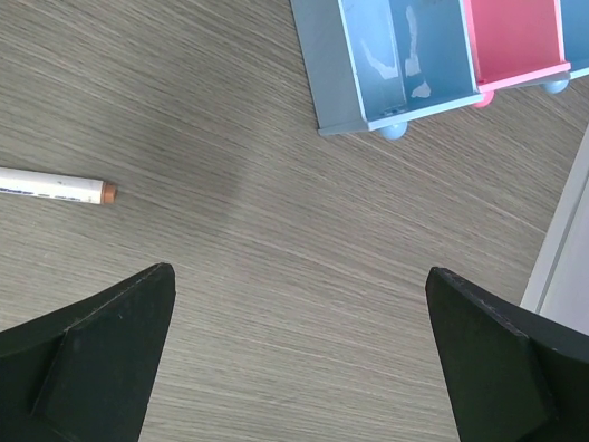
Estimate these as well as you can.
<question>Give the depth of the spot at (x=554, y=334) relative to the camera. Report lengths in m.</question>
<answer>I'd estimate 0.085 m.</answer>
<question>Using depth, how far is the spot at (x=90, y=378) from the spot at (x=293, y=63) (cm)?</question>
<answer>The distance is about 23.7 cm.</answer>
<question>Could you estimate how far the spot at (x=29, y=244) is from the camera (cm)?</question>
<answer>Somewhere near 24.3 cm.</answer>
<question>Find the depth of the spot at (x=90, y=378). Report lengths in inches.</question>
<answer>That's 3.7 in.</answer>
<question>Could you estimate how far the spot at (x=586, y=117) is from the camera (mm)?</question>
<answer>That's 385 mm.</answer>
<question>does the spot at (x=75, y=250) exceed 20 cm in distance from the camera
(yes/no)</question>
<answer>Yes</answer>
